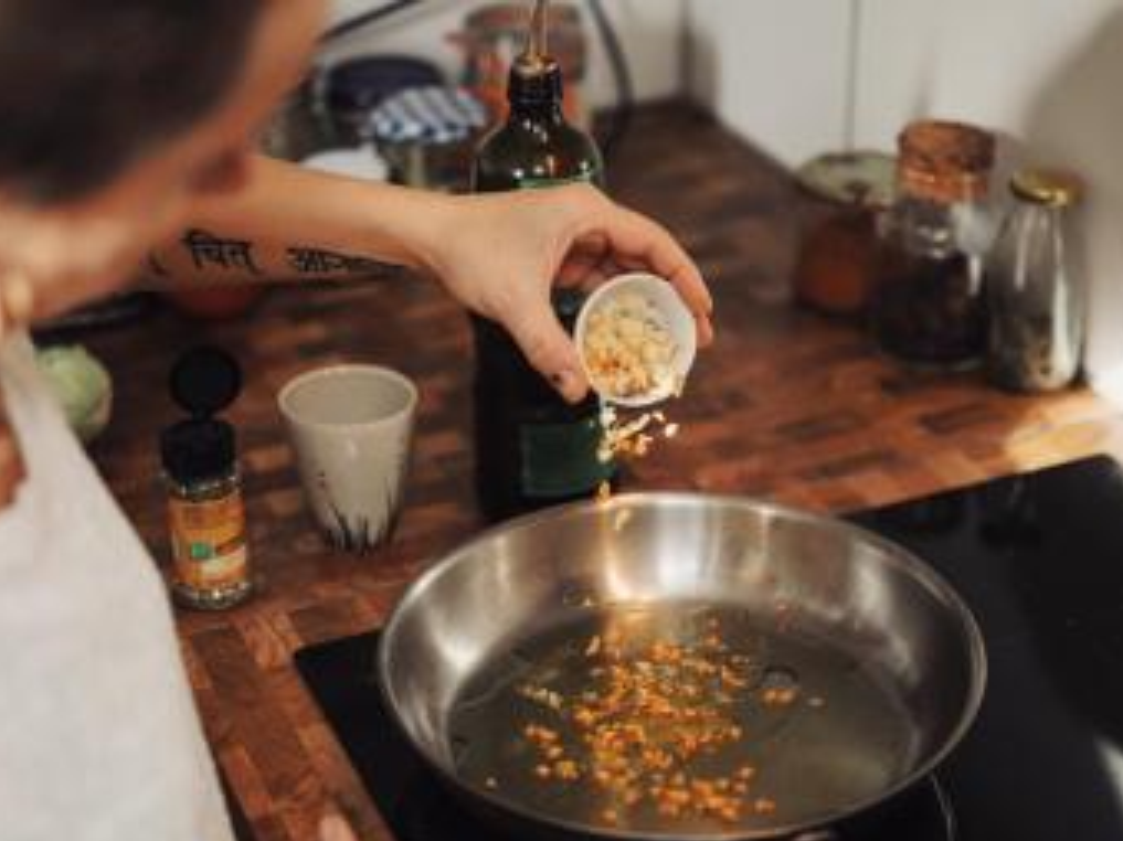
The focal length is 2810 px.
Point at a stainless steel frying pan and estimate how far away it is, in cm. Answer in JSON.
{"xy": [677, 587], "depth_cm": 136.9}
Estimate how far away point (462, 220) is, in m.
1.310
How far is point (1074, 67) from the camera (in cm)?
150.9
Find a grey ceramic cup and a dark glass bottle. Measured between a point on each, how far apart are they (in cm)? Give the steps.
Grey ceramic cup: at (352, 448), depth ≈ 138.4 cm
Dark glass bottle: at (505, 379), depth ≈ 140.9 cm
Difference in the image plane ≈ 8.3 cm
Depth difference = 140.9 - 138.4 = 2.5 cm
Total distance = √(difference in the image plane² + depth difference²) = √(8.3² + 2.5²) = 8.7 cm
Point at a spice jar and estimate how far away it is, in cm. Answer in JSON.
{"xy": [207, 485], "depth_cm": 134.6}
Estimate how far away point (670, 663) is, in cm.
131.6
